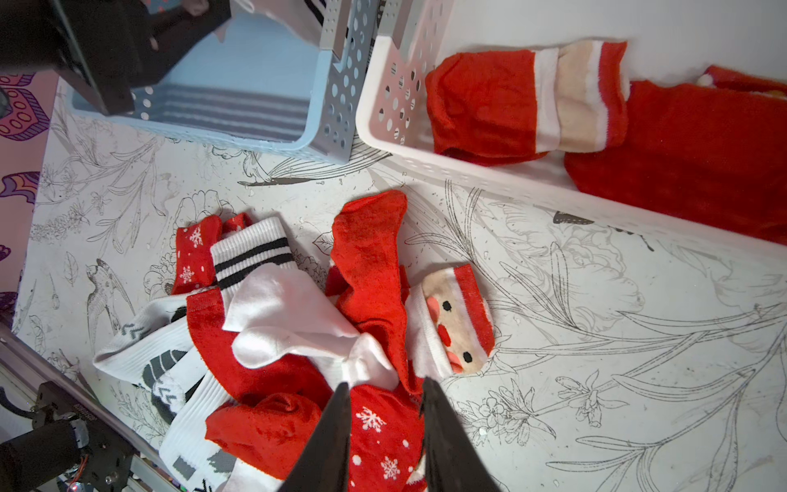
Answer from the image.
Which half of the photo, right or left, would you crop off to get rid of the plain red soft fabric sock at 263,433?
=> left
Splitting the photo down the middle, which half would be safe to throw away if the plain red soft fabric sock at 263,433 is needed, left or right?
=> right
